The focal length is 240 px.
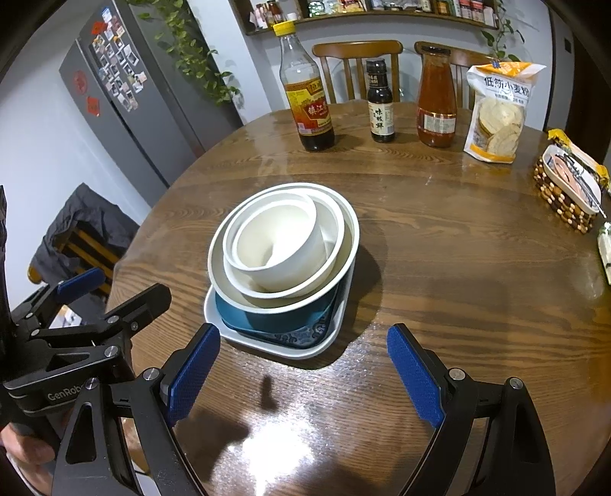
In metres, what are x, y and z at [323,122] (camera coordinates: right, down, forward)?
(0.034, -0.234, 0.346)

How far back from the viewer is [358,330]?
0.211 m

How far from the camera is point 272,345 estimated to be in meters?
0.210

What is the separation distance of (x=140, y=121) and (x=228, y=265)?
1319mm

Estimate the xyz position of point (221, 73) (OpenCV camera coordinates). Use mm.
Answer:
(-469, -1077, 971)

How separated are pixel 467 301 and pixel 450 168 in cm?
22.7

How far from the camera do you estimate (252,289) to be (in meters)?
0.188

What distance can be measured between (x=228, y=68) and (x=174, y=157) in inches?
24.18

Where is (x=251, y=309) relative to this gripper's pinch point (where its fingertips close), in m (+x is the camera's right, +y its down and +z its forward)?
(-0.040, 0.000, 0.042)

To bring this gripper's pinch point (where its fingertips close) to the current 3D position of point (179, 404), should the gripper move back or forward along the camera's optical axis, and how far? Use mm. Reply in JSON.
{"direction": "back", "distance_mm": 65}

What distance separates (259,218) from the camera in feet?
0.712

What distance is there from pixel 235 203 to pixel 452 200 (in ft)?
1.080

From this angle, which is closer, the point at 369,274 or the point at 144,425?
the point at 144,425

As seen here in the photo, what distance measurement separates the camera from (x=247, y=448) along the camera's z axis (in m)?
0.166

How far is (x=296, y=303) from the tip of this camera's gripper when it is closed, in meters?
0.038

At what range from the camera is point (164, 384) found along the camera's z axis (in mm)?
64

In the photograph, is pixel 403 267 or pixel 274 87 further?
pixel 274 87

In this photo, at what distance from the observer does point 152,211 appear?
0.448 m

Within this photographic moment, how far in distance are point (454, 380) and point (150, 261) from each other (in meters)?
0.432

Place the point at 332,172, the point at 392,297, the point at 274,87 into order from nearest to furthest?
the point at 392,297 → the point at 332,172 → the point at 274,87

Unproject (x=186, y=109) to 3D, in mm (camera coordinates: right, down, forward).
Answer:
(-604, -782, 917)

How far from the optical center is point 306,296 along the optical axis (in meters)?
0.174

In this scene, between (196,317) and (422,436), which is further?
(196,317)

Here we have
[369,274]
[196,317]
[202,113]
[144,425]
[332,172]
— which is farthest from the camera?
[202,113]

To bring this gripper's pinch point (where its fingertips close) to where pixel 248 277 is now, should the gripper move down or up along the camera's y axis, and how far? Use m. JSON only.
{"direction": "up", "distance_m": 0.023}

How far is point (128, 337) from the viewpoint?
88 mm

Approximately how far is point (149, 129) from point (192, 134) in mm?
271
